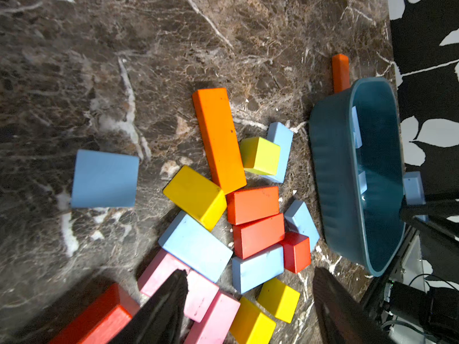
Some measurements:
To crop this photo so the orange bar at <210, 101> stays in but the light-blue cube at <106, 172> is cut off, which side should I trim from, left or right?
Left.
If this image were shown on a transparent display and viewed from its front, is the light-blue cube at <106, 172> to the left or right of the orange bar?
Left.
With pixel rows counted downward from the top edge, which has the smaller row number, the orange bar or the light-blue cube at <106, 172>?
The orange bar.
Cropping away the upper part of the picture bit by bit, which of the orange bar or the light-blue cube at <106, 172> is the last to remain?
The light-blue cube.
